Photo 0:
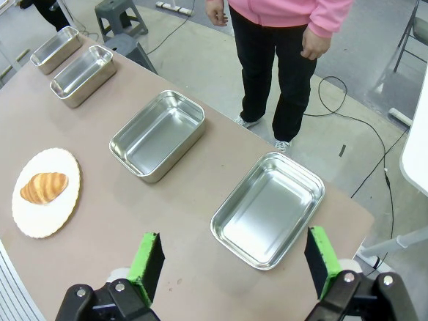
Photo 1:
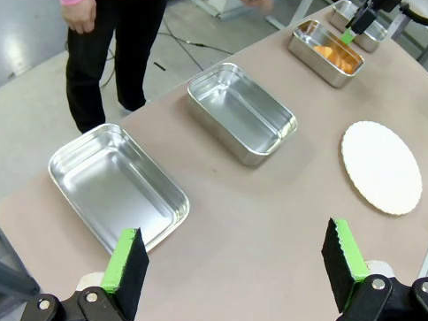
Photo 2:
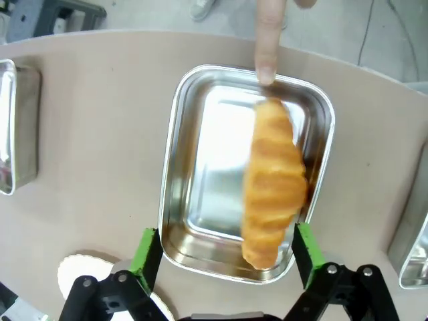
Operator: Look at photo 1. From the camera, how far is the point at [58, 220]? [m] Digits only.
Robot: 0.412
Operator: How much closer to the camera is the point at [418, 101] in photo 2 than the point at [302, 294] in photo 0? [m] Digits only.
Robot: 0.196
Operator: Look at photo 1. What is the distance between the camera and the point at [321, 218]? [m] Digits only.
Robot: 0.530
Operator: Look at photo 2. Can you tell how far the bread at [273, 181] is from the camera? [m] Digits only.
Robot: 0.175
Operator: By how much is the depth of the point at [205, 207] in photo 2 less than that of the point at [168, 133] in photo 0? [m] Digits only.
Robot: 0.304
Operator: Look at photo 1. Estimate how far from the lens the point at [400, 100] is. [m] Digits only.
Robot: 0.779
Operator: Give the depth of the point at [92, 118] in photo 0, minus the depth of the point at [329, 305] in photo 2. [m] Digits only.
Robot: 0.345
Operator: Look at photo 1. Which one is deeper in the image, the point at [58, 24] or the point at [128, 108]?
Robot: point at [58, 24]
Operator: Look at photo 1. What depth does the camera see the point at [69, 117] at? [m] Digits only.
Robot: 1.536
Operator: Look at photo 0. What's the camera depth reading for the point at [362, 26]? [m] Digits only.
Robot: 1.993
